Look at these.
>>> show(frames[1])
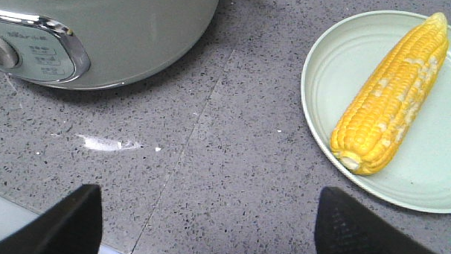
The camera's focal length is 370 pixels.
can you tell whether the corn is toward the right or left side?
Right
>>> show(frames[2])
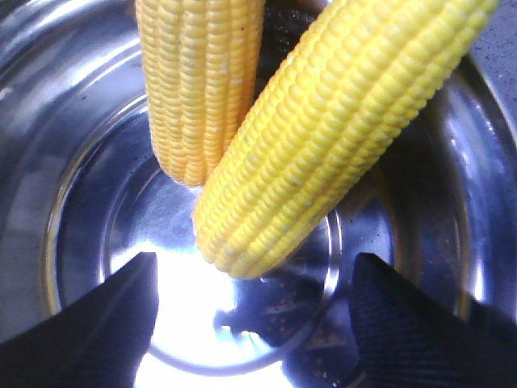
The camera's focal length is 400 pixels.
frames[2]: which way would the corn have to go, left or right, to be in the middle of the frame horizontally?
Left
